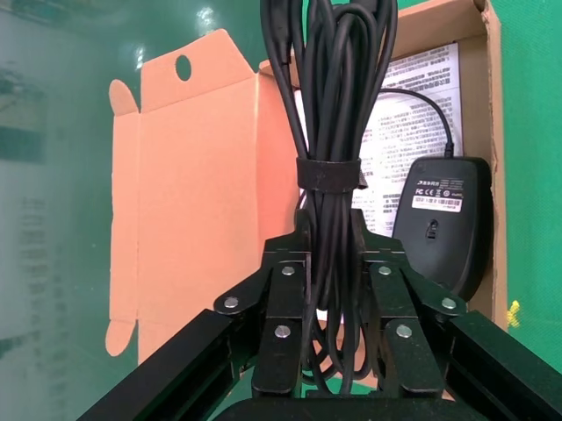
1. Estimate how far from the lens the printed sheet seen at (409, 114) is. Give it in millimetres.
Maybe 265mm.
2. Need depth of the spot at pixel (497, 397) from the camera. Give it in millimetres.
The spot at pixel (497, 397) sits about 85mm away.
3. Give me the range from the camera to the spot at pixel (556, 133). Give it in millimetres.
Roughly 207mm from the viewpoint.
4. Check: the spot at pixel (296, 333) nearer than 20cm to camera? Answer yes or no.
yes
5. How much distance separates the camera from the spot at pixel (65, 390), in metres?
About 0.615m from the camera.
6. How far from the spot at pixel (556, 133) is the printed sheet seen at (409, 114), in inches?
Roughly 3.6in in a straight line.
